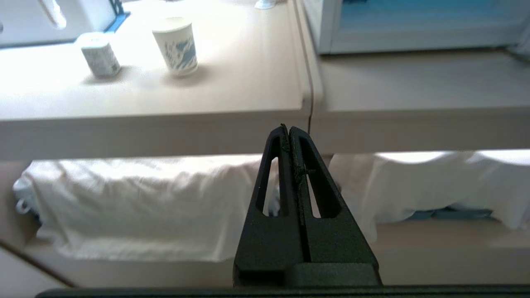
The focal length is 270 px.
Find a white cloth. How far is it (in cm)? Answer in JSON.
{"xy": [142, 209], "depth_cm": 76.1}
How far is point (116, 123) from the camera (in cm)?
41.8
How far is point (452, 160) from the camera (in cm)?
65.5
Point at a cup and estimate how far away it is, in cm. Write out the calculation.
Position in the image: (172, 28)
Edges: (170, 17), (179, 75)
Size in pixels = √((179 − 170)² + (75 − 17)²) = 59 px
Actual size ≈ 9.6 cm
Depth = focal length × actual size / size in pixels = 270 × 9.6 / 59 = 43.9 cm
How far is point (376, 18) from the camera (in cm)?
49.7
